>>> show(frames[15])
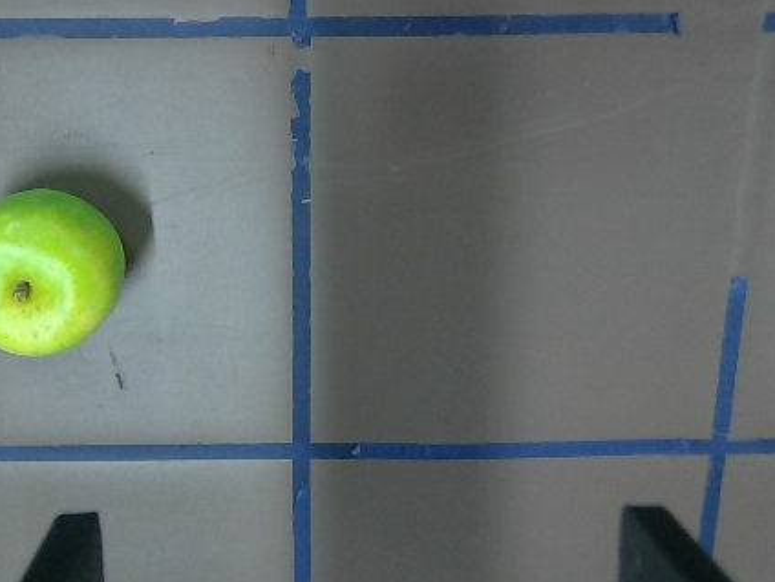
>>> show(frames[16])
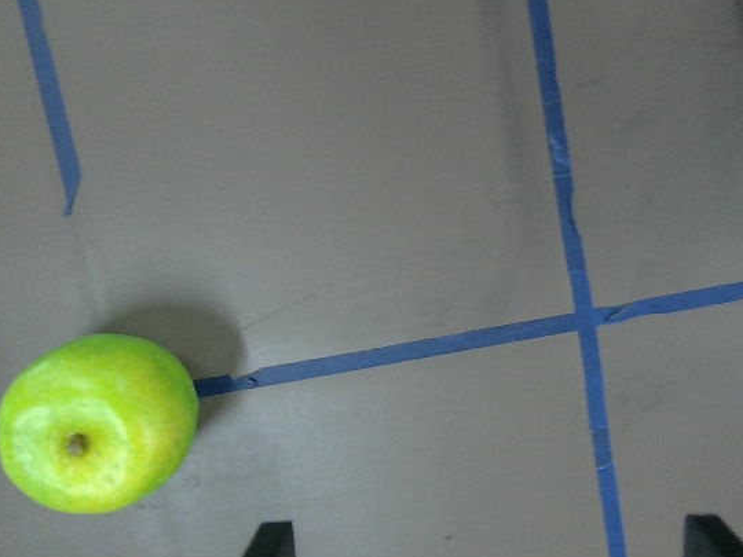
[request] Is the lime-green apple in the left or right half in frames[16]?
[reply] Left.
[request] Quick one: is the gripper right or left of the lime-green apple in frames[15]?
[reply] Right.
